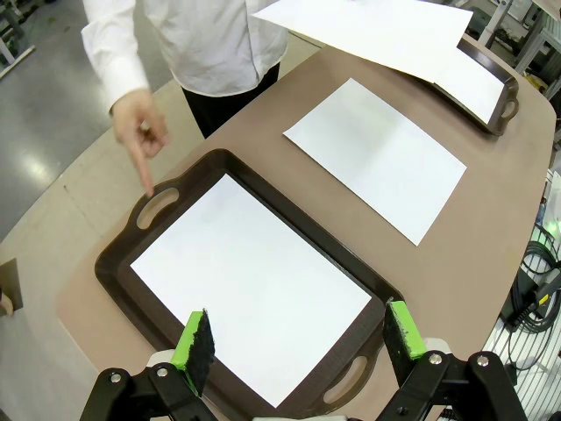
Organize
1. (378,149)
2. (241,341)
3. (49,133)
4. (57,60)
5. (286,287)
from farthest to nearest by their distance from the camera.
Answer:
(57,60), (49,133), (378,149), (286,287), (241,341)

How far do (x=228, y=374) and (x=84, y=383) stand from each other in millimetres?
1152

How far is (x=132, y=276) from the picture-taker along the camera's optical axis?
44.0cm

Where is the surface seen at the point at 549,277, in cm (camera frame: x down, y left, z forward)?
(15.9, -68.0, 57.5)

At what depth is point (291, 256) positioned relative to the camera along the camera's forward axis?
0.462m

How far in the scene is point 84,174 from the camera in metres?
1.420

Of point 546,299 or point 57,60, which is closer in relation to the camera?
point 546,299

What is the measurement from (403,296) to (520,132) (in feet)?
1.738

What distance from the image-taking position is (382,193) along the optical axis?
51.1cm

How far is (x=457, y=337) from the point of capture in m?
0.430

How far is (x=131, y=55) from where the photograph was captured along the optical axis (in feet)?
1.307

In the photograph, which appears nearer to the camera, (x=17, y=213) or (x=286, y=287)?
(x=286, y=287)

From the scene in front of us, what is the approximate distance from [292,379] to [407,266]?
0.246 metres

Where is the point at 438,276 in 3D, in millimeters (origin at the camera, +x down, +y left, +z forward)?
(101, -260, 465)

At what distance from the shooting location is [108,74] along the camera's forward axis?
1.260 ft

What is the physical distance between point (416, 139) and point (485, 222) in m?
0.206

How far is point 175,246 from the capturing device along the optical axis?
458 millimetres

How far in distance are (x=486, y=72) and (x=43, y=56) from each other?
2.719 m

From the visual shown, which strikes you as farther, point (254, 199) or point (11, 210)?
point (11, 210)

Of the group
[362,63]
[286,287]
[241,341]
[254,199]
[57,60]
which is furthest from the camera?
[57,60]

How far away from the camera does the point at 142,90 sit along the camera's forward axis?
0.390m

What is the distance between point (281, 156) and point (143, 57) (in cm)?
173.0

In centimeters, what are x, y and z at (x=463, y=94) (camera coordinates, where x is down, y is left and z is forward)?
(-27.6, -42.4, 60.7)
